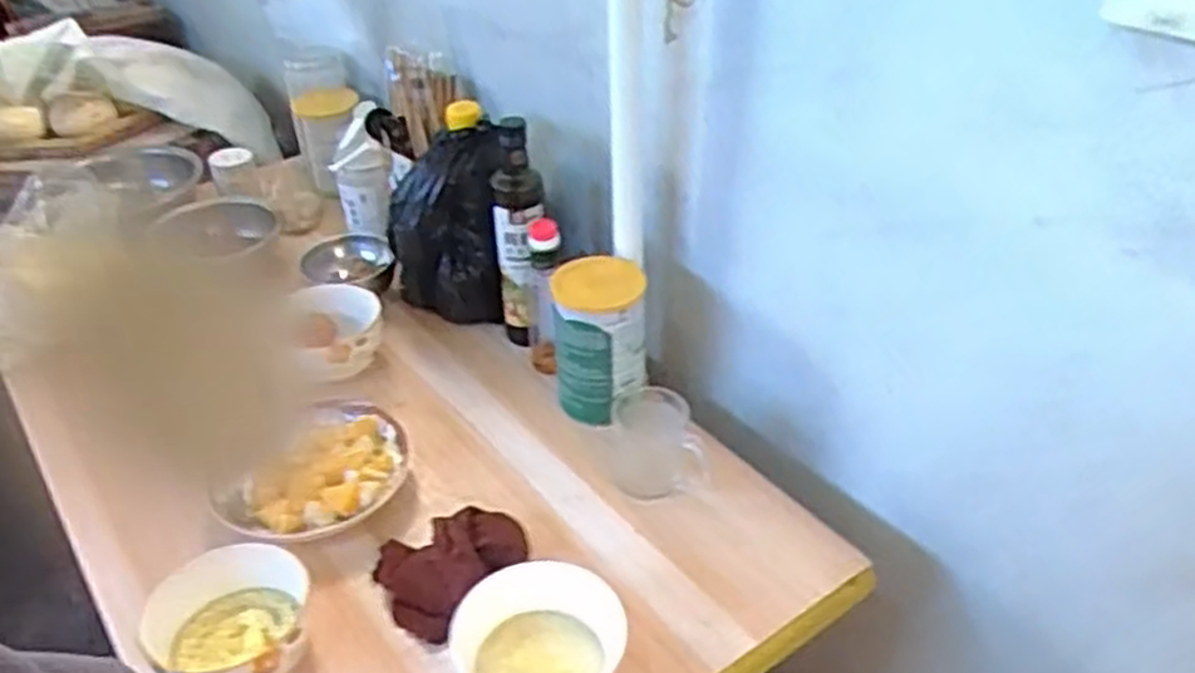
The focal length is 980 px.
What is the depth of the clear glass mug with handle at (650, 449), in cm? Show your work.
Edge pixels: (656, 386), (656, 498)
Physical size ≈ 11.5 cm
Size in pixels = 498 − 386 = 112 px
Distance from the camera = focal length × physical size / size in pixels = 980 × 11.5 / 112 = 100.6 cm
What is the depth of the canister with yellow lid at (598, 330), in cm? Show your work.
Edge pixels: (597, 255), (599, 426)
Physical size ≈ 18.9 cm
Size in pixels = √((599 − 597)² + (426 − 255)²) = 171 px
Distance from the camera = focal length × physical size / size in pixels = 980 × 18.9 / 171 = 108.3 cm
